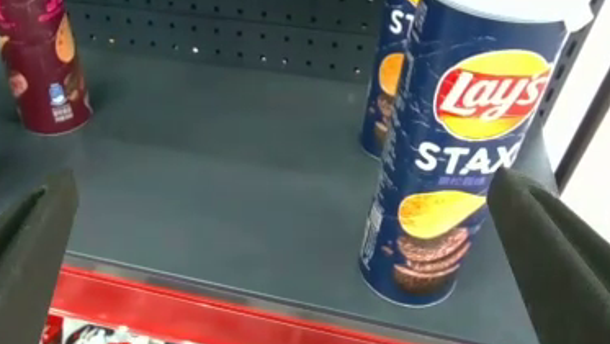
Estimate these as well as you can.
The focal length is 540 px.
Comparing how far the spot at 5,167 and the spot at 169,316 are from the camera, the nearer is the spot at 169,316.
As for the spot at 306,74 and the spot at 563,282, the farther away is the spot at 306,74.
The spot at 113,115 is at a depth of 50.8 centimeters.
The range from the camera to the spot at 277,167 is 46.2 centimeters.
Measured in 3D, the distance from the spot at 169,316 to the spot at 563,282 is 29.6 centimeters.
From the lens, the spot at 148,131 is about 49.2 centimeters away.
